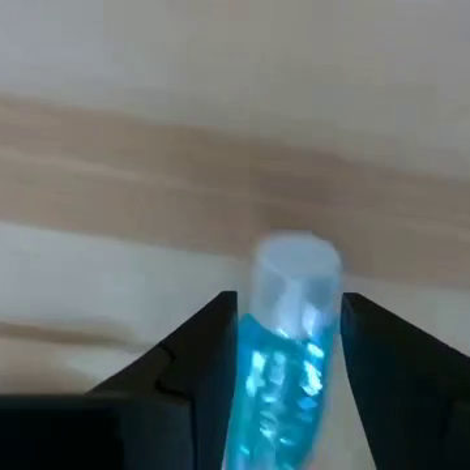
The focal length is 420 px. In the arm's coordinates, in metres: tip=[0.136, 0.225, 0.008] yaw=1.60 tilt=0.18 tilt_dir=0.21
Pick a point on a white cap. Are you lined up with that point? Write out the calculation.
White cap: pixel (297, 276)
Spot straight below the gripper: (285, 289)
Offset right in the picture ≈ 0.003 m
Offset up in the picture ≈ 0.003 m
Picture right, in the arm's axes = (cos(yaw), sin(yaw)) = (cos(1.60), sin(1.60)) = (-0.029, 1.000)
Picture up, in the arm's axes = (-sin(yaw), cos(yaw)) = (-1.000, -0.029)
Move = offset right × picture right + offset up × picture up = 0.003 × (-0.029, 1.000) + 0.003 × (-1.000, -0.029) = (-0.003, 0.003) m
Target = tip + move = (0.136, 0.225) + (-0.003, 0.003) = (0.133, 0.228) m
Length of the move = √((-0.003)² + 0.003²) = 0.004 m
Lined up (within 0.02 m)? 0.004 < 0.02, so yes
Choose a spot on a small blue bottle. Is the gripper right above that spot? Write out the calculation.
Small blue bottle: pixel (289, 327)
Spot straight below the gripper: (285, 289)
Offset right in the picture ≈ 0.002 m
Offset up in the picture ≈ -0.011 m
Picture right, in the arm's axes = (cos(yaw), sin(yaw)) = (cos(1.60), sin(1.60)) = (-0.029, 1.000)
Picture up, in the arm's axes = (-sin(yaw), cos(yaw)) = (-1.000, -0.029)
Move = offset right × picture right + offset up × picture up = 0.002 × (-0.029, 1.000) + (-0.011) × (-1.000, -0.029) = (0.011, 0.002) m
Target = tip + move = (0.136, 0.225) + (0.011, 0.002) = (0.147, 0.227) m
Length of the move = √(0.011² + 0.002²) = 0.011 m
Lined up (within 0.02 m)? 0.011 < 0.02, so yes
